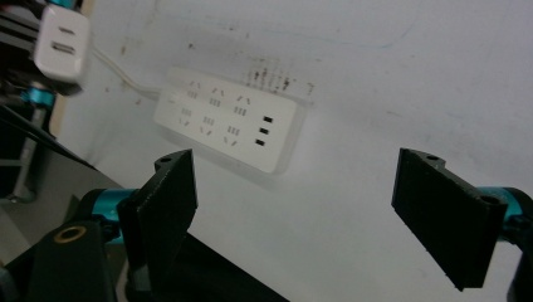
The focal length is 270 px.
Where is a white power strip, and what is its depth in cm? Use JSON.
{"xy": [239, 118], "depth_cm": 33.5}
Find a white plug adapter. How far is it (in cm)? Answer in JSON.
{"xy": [62, 49], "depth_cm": 18.7}
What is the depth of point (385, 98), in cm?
28.6
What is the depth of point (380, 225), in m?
0.278
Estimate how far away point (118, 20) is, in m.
0.512
